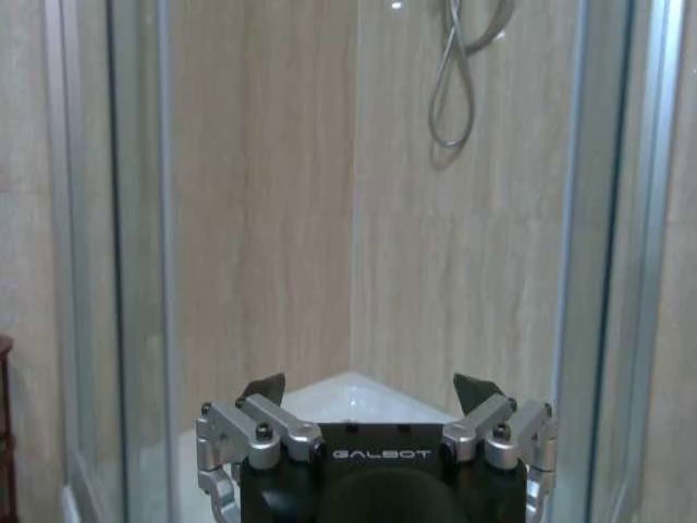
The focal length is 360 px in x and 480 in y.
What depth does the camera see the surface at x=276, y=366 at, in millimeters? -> 1065 millimeters.
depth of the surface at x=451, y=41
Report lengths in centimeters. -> 100.1 centimeters.
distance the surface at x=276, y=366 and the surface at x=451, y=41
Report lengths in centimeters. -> 86.8 centimeters.
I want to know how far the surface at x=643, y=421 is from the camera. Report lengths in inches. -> 28.5 inches.
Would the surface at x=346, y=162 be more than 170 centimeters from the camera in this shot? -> No.
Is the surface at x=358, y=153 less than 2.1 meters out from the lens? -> Yes.
